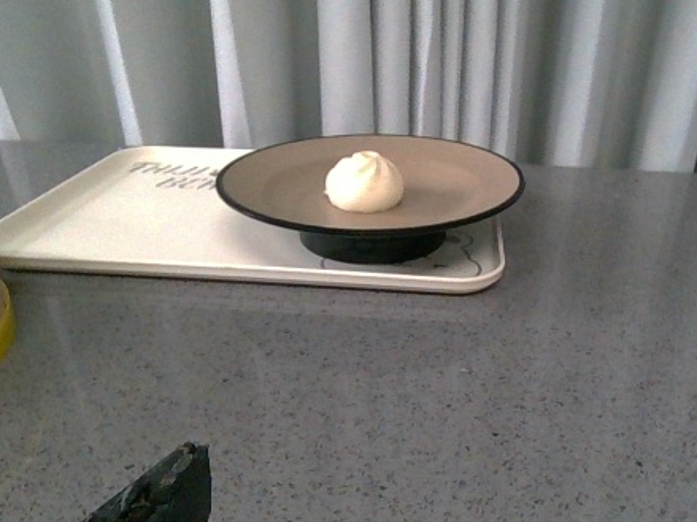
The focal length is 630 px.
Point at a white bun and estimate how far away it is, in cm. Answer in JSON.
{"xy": [365, 181], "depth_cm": 45.6}
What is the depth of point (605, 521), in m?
0.252
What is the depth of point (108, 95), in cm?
72.3
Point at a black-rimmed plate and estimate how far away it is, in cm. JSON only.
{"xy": [450, 178], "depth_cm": 51.7}
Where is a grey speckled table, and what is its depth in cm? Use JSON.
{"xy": [529, 394], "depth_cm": 32.6}
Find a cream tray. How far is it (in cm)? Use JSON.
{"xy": [102, 211], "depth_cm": 54.1}
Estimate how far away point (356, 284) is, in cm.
41.6
